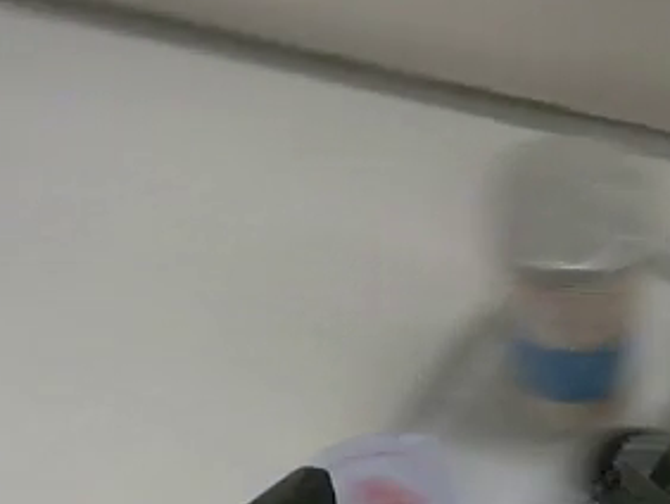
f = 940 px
> What's the 3D distance the point at (x=340, y=343) to the point at (x=305, y=319)?
0.023 m
> What's the 3D distance the point at (x=291, y=22) to the point at (x=592, y=134)?
a: 0.044 m
b: 0.089 m
c: 0.181 m
d: 0.022 m
c: 0.181 m
> What's the 3D distance the point at (x=205, y=276) to the point at (x=580, y=474)?
a: 0.468 m
b: 0.220 m
c: 0.998 m
b: 0.220 m
